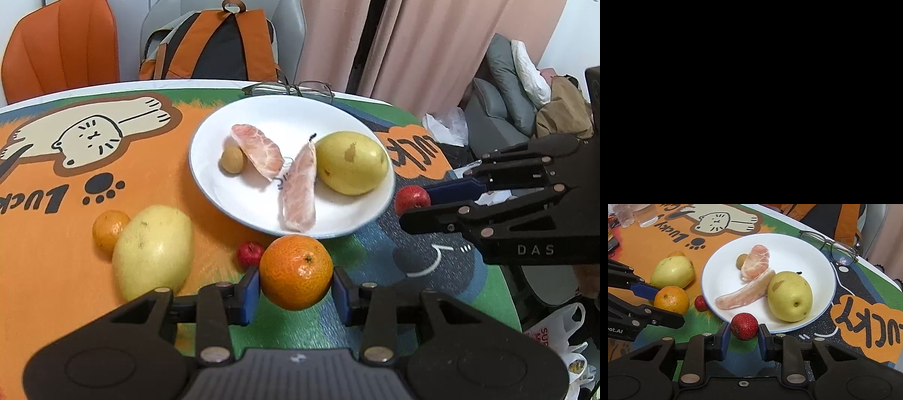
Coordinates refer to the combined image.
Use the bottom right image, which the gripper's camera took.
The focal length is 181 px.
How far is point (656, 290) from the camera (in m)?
0.21
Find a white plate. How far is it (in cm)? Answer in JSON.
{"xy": [789, 245], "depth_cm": 32.1}
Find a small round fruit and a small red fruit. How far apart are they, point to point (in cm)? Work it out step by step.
Small round fruit: at (741, 259), depth ≈ 30.9 cm
Small red fruit: at (744, 326), depth ≈ 13.7 cm
Difference across the image ≈ 7.4 cm
Depth difference = 30.9 − 13.7 = 17.2 cm
Straight-line distance = √(difference across the image² + depth difference²) = √(7.4² + 17.2²) = 18.7 cm
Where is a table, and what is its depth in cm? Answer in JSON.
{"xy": [871, 298], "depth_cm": 25.9}
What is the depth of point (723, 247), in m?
0.32
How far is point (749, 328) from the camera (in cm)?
13.6
